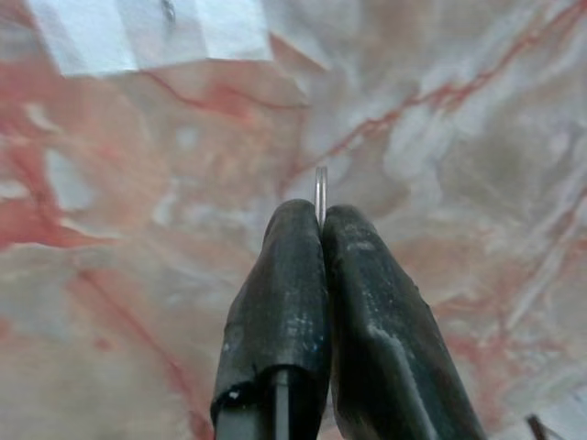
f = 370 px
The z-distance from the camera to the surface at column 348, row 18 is 8 inches.
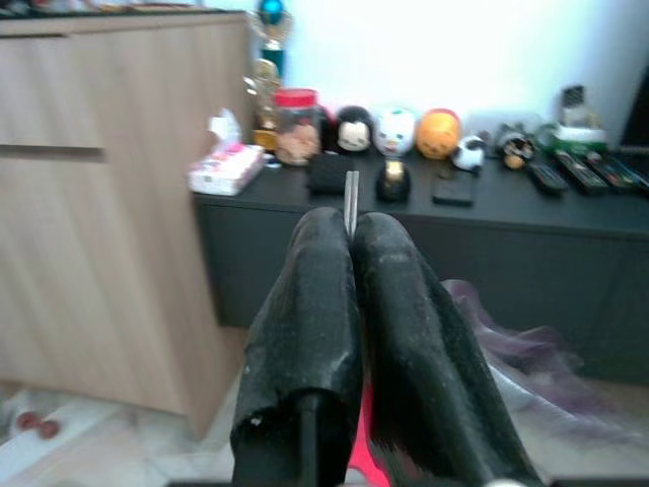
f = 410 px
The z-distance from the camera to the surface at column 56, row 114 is 24 inches.
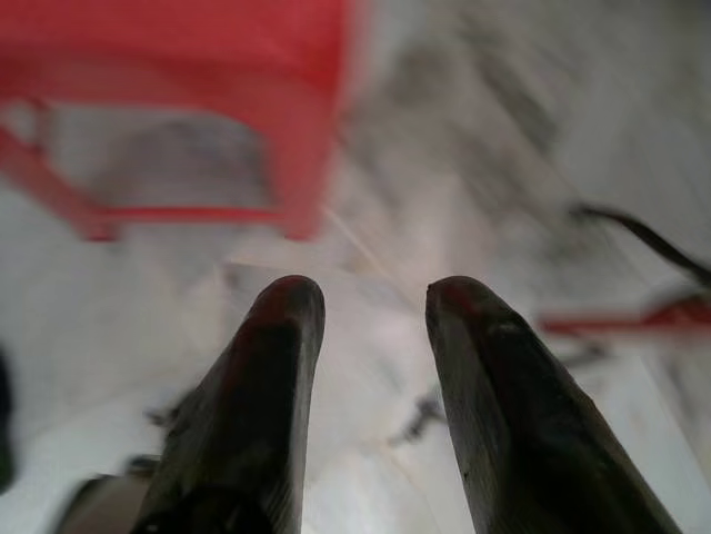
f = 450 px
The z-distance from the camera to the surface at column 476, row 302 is 3 inches.
